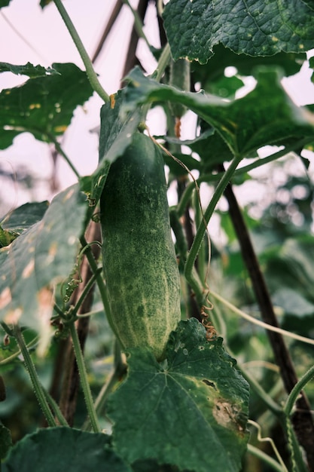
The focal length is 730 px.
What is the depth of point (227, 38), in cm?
60.9
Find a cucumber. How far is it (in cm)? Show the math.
Location: (138, 249)
Edges: (134, 133), (159, 360)
Span in pixels = sqrt((159 - 134)^2 + (360 - 133)^2) = 228 px
Real span: about 17.6 cm
Depth = focal length * real span / span in pixels = 730 * 17.6 / 228 = 56.4 cm
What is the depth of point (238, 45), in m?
0.607
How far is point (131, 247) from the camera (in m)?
0.561
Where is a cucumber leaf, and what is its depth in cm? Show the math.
Location: (113, 139)
Edges: (93, 202), (122, 92)
Span in pixels = sqrt((122 - 93)^2 + (202 - 92)^2) = 114 px
Real span: about 8.4 cm
Depth = focal length * real span / span in pixels = 730 * 8.4 / 114 = 53.8 cm
